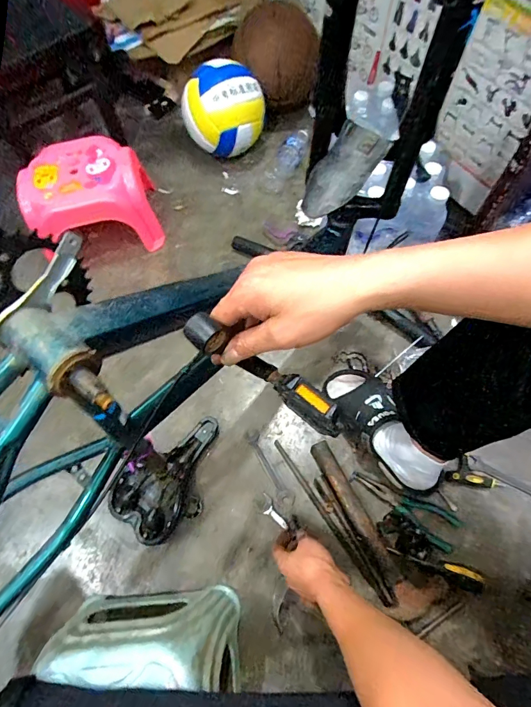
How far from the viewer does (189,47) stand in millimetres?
1063

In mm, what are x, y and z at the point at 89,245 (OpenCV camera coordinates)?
(-441, -269, 986)

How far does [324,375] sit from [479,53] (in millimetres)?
671

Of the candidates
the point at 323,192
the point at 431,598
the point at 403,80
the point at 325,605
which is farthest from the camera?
the point at 403,80

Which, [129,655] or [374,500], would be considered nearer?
[129,655]

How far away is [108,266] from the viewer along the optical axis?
3.242 ft

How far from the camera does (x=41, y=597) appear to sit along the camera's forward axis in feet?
2.217

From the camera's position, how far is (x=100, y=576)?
2.269 feet

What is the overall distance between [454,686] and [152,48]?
136.2cm

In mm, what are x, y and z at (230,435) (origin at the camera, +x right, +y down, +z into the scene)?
(-73, 169, 796)

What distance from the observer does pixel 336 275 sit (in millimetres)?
285

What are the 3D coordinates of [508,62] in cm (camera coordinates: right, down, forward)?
(43.1, -51.5, 71.4)

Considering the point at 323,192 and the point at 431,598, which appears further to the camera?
the point at 431,598

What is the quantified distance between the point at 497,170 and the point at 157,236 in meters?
0.765

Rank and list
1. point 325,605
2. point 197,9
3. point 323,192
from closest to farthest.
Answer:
1. point 325,605
2. point 323,192
3. point 197,9

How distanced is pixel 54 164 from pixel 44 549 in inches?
30.81

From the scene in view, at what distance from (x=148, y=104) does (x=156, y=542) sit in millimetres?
1166

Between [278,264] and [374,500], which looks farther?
[374,500]

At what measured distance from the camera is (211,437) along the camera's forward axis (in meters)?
0.762

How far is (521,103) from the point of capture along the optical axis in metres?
0.743

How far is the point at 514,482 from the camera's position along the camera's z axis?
72.5cm

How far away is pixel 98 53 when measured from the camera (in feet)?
3.507

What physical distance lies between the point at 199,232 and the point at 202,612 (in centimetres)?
82.2
